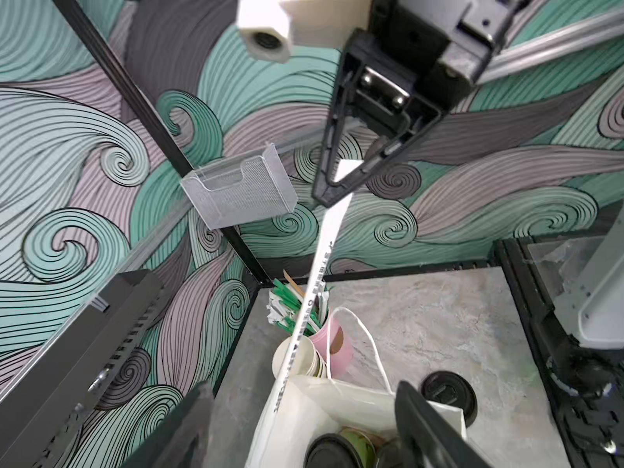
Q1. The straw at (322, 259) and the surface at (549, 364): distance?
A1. 523 mm.

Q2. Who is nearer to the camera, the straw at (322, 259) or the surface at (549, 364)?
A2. The straw at (322, 259).

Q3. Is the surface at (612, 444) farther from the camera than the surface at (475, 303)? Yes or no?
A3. No.

